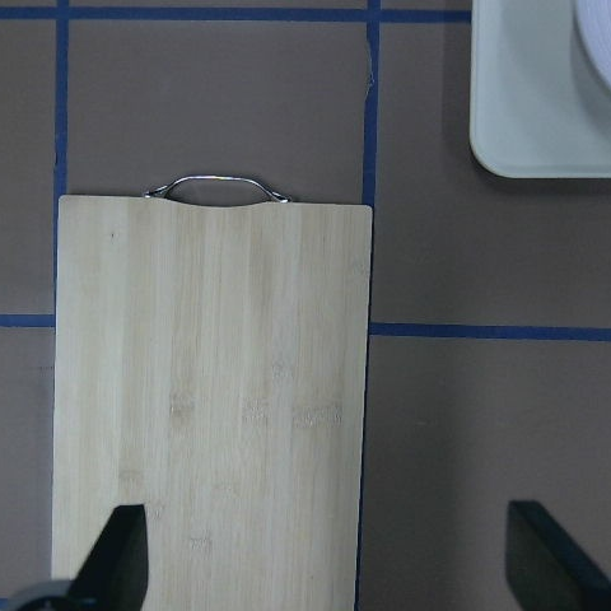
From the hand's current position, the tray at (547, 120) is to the right.
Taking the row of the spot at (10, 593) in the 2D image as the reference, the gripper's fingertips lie above it.
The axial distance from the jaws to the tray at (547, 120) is 12 inches.
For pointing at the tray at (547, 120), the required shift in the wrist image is up.
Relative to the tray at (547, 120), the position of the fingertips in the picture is lower.
